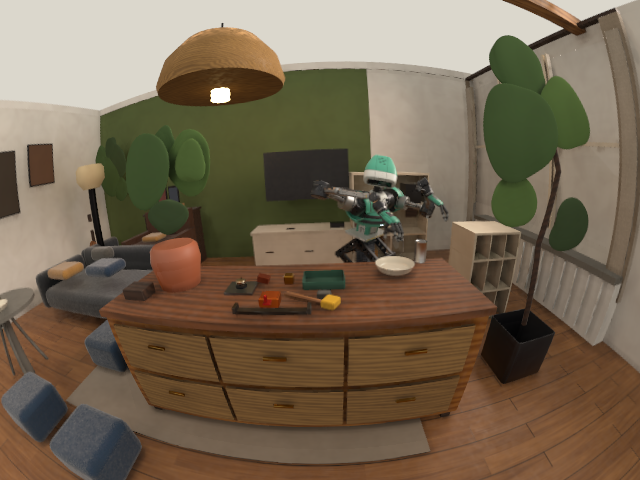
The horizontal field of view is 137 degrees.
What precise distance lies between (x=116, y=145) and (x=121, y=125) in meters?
0.606

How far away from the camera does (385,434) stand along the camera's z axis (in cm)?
115.4

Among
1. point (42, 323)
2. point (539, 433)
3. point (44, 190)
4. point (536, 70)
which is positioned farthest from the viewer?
point (44, 190)

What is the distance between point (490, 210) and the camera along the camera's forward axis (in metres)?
3.495

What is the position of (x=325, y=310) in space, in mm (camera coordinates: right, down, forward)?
(23, 296, 1092)

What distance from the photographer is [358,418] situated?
45.64 inches

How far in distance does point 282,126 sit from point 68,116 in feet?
12.608

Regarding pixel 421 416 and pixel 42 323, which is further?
pixel 42 323

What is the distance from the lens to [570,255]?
5.475 feet

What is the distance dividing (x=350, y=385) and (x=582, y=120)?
220.5cm

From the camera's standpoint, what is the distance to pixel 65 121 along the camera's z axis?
2.676 meters

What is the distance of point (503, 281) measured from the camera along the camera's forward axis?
6.983 ft

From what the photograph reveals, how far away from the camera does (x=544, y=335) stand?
133.8cm

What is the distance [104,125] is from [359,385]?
18.732ft

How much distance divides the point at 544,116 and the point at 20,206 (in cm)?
557.3

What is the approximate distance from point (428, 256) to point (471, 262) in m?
1.957

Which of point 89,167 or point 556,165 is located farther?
point 89,167

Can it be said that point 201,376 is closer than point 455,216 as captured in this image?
Yes

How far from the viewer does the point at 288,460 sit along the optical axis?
1023 mm

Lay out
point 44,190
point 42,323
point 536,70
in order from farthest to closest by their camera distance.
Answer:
point 44,190, point 42,323, point 536,70

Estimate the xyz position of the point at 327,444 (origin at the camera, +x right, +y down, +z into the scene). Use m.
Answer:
(0.040, 1.082, 1.123)

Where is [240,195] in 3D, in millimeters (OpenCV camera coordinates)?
(-1227, -687, 3956)

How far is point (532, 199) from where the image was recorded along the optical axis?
46.84 inches
